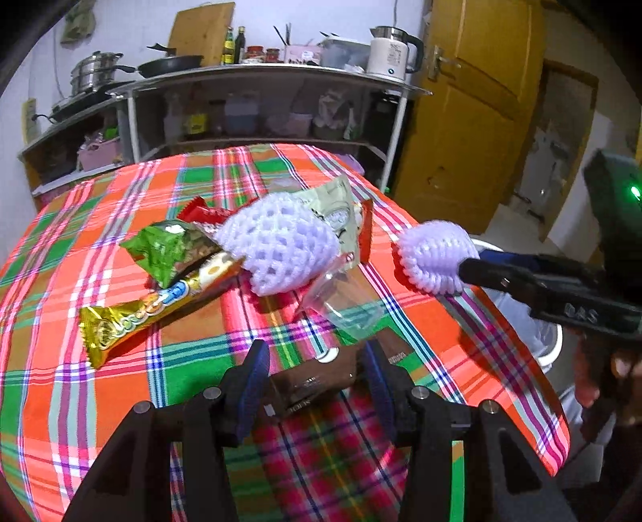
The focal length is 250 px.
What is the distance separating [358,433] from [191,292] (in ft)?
0.399

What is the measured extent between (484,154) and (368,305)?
1376 mm

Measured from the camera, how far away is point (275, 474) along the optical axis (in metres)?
0.088

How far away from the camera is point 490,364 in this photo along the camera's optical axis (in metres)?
0.141

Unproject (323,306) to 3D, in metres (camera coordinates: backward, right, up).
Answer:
(-0.164, 0.003, -0.017)

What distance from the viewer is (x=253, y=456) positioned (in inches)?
3.66

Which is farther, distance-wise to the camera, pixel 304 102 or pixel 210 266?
pixel 304 102

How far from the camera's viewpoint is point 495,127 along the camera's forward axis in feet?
2.816

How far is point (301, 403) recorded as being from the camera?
0.108 meters

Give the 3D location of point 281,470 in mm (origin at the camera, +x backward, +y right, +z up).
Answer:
(-90, -17, -89)

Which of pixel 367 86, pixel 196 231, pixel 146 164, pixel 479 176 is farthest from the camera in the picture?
pixel 479 176

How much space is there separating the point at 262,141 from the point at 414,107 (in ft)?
2.348

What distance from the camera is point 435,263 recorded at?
0.169m

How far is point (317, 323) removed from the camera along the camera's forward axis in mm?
155

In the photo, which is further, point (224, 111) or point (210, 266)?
point (224, 111)

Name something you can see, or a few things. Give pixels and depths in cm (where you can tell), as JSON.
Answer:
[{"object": "gold wrapper", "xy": [140, 317], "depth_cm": 11.5}, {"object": "white foam net", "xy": [280, 249]}, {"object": "clear plastic bag", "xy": [341, 304]}, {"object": "flat brown packet", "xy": [313, 380], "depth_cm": 11.7}, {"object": "plaid cloth", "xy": [120, 401]}, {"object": "green wrapper", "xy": [168, 249], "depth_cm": 12.9}]

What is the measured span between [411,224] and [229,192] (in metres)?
0.217

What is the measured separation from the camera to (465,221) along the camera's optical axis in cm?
129.9
